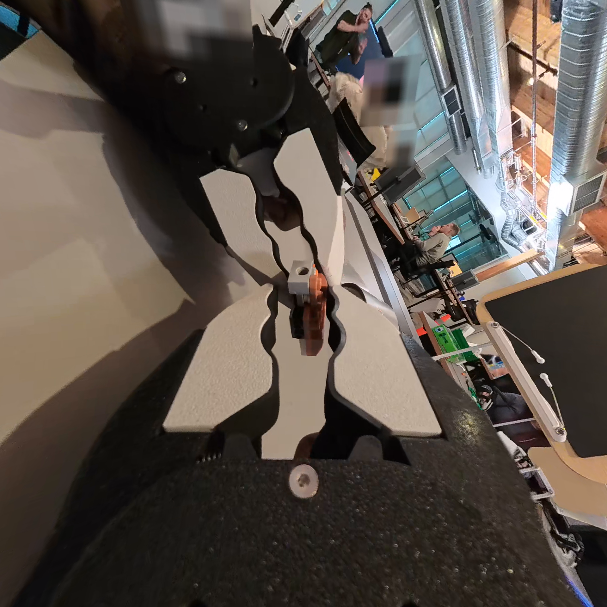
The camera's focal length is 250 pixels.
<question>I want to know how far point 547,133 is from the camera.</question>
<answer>approximately 417.2 cm</answer>
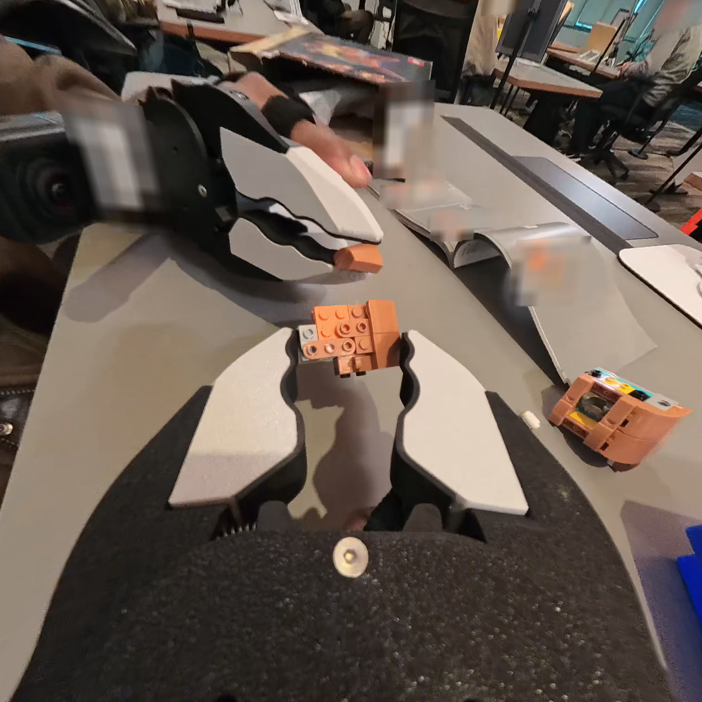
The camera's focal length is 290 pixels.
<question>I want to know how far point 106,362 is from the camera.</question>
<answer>approximately 18.2 cm</answer>
